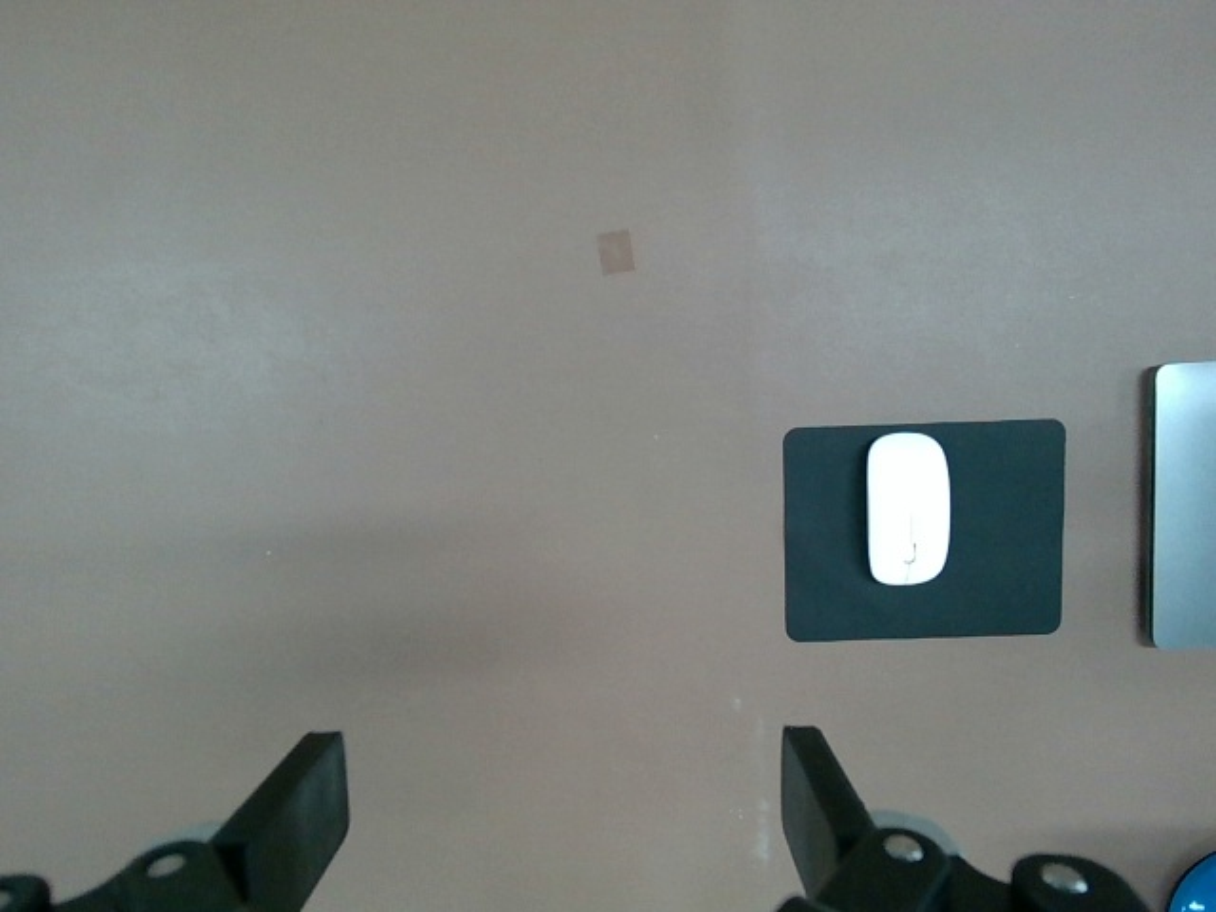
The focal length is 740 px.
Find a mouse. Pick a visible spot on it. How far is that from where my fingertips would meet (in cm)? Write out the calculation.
Where the fingertips would meet: at (567, 742), depth ≈ 16.4 cm
Mouse: at (905, 464), depth ≈ 53.2 cm
Ahead = object depth - fingertip depth = 53.2 - 16.4 = 36.8 cm
Right of the fingertips ≈ 22.1 cm
Down from the fingertips ≈ -6.2 cm
Total distance = √(ahead² + right² + down²) = √(36.8² + 22.1² + (-6.2)²) = 43.4 cm
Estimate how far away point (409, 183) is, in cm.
53.3
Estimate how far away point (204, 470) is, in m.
0.559
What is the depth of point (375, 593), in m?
0.565
